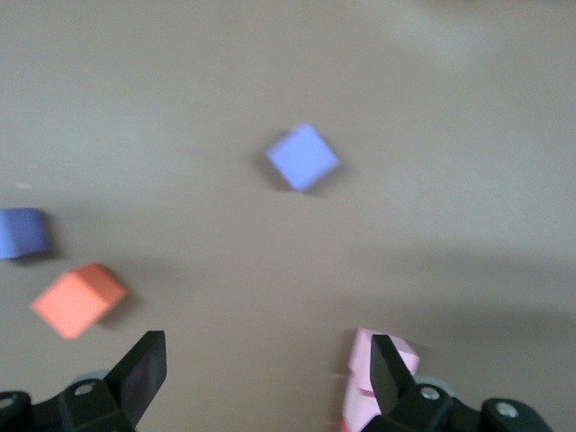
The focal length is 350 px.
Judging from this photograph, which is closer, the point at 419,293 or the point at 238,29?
the point at 238,29

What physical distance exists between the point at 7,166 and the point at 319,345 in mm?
488

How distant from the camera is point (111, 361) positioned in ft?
1.582

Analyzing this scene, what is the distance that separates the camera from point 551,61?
0.487 metres

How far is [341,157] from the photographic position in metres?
0.480

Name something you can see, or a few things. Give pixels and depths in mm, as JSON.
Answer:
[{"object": "orange cube", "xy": [80, 300], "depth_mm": 419}, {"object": "purple cube", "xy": [22, 233], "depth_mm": 440}]

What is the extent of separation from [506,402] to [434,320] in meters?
0.437

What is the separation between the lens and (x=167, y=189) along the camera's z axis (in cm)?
47.2

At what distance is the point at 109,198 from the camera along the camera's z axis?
1.543 feet

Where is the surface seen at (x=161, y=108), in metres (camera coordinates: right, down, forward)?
(-0.174, -0.150, 0.467)

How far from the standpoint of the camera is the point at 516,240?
49.8 cm

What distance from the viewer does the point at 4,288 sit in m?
0.471

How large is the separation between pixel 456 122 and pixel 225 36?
13.34 inches

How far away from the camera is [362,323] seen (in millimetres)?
495

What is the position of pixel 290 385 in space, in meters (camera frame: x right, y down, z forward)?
(-0.001, 0.236, 0.495)

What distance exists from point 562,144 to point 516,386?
0.358m
